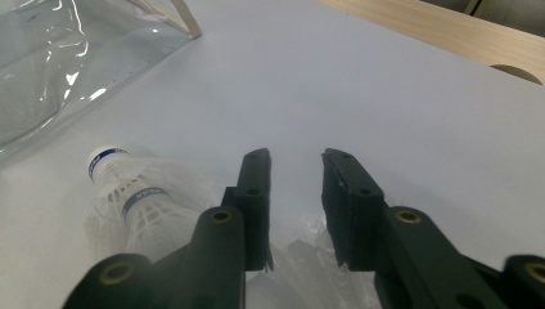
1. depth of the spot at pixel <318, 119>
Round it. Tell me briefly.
The depth of the spot at pixel <318, 119> is 8 inches.
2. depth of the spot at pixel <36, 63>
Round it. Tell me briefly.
The depth of the spot at pixel <36, 63> is 10 inches.
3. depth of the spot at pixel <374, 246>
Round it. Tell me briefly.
The depth of the spot at pixel <374, 246> is 3 inches.
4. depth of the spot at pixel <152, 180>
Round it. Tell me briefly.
The depth of the spot at pixel <152, 180> is 6 inches.
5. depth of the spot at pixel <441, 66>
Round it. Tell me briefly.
The depth of the spot at pixel <441, 66> is 9 inches.
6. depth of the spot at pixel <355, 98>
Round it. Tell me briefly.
The depth of the spot at pixel <355, 98> is 8 inches.
